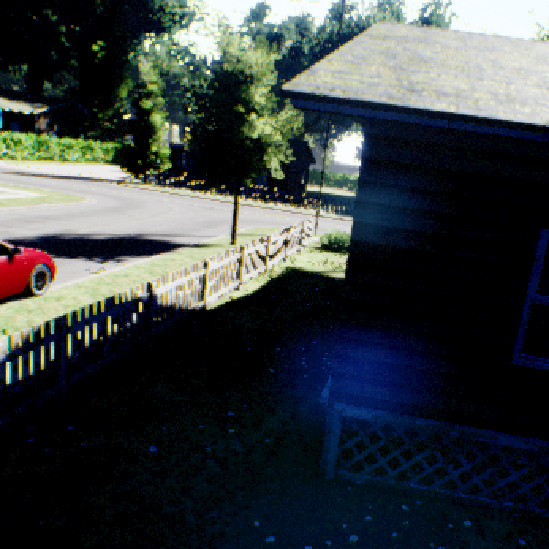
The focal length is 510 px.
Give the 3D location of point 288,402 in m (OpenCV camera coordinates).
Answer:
(0.28, 2.13, 8.42)

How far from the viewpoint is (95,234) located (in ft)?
68.1

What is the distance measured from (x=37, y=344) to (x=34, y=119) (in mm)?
61984

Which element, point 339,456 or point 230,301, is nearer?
point 339,456

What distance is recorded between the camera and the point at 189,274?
11.7 metres

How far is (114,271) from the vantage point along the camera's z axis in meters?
15.3

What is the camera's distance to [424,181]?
541cm

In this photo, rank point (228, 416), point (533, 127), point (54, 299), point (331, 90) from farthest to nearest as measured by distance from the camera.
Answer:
1. point (54, 299)
2. point (228, 416)
3. point (331, 90)
4. point (533, 127)

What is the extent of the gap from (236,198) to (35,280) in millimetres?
9872

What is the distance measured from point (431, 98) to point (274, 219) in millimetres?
27702

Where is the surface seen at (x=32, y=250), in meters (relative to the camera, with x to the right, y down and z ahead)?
(-5.16, -0.50, 12.29)

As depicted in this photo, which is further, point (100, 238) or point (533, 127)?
point (100, 238)

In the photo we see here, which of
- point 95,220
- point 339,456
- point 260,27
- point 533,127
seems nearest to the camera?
point 533,127

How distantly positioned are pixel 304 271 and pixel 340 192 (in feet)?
181

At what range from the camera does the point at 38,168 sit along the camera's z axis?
46.2m

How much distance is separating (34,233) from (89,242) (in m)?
2.11

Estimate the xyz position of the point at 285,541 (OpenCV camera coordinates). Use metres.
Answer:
(0.14, 2.82, 5.35)

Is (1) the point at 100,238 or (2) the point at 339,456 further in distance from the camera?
(1) the point at 100,238

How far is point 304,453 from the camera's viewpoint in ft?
22.9

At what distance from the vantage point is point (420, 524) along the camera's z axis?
5.65m

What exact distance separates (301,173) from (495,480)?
54819 millimetres

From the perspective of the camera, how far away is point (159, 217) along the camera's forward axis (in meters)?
27.0

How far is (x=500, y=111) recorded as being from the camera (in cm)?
412
